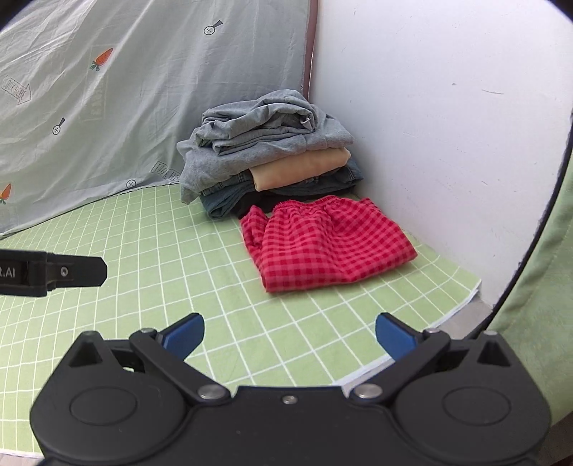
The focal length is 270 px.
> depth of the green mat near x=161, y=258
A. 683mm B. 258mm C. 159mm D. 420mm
D
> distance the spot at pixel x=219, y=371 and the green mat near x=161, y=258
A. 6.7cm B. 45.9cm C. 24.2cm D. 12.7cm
C
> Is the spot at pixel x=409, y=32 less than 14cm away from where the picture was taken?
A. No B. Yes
A
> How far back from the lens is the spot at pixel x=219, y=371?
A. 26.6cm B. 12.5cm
A
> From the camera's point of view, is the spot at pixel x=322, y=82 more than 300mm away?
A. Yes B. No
A
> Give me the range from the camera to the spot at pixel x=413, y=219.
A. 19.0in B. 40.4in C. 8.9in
A
